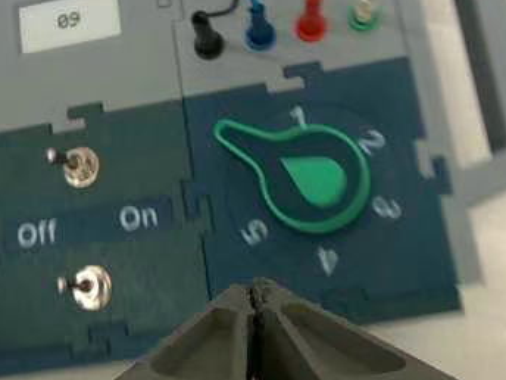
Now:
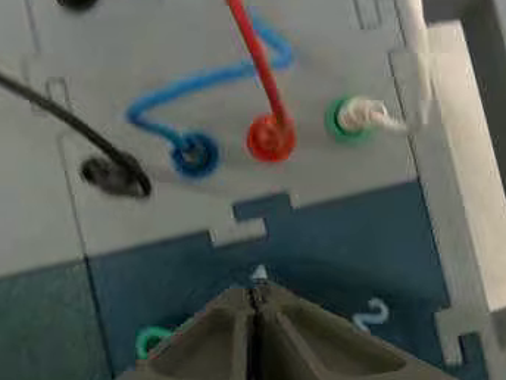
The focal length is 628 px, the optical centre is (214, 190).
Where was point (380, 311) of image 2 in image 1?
[377, 138]
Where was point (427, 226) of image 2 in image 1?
[412, 85]
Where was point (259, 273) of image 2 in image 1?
[296, 113]
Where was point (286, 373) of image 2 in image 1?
on the gripper
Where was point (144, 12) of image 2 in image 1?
out of view
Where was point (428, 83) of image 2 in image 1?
out of view
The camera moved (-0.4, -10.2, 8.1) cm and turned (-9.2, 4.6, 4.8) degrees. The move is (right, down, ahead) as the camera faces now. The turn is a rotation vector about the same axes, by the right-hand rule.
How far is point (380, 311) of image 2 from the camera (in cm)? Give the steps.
Same point in image 1: (377, 138)
Lens distortion: small
Corrected for the turn = (377, 138) rotated by (9.2, -4.6, -4.8) degrees = (319, 24)
Shift in y = 24 - 311 = -287 px
Pixels from centre = 24 - 190 = -166 px
Depth = (focal length · move down - pixels from centre · move ahead) / shift = (628 · (-10.2) - (-166) · 8.1) / (-287) = (-6405.6 - (-1344.6)) / (-287) = -5061 / (-287) = 17.6 cm
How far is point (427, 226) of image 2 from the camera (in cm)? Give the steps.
Same point in image 1: (412, 85)
Lens distortion: small
Corrected for the turn = (412, 85) rotated by (9.2, -4.6, -4.8) degrees = (351, -34)
Shift in y = -34 - 226 = -260 px
Pixels from centre = -34 - 190 = -224 px
Depth = (focal length · move down - pixels from centre · move ahead) / shift = (628 · (-10.2) - (-224) · 8.1) / (-260) = (-6405.6 - (-1814.4)) / (-260) = -4591.2 / (-260) = 17.7 cm
